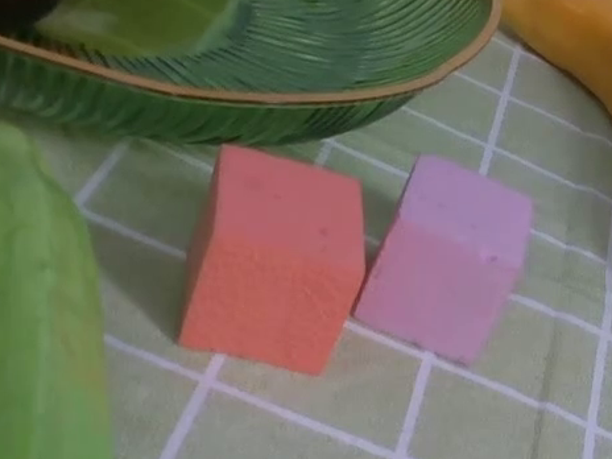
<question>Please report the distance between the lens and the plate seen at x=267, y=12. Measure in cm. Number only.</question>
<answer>40.5</answer>
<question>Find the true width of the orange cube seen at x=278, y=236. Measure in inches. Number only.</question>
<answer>1.5</answer>
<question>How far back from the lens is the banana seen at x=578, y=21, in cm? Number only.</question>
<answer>44.8</answer>
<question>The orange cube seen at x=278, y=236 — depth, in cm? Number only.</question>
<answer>26.7</answer>
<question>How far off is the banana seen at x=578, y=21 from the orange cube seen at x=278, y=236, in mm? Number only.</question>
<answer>223</answer>
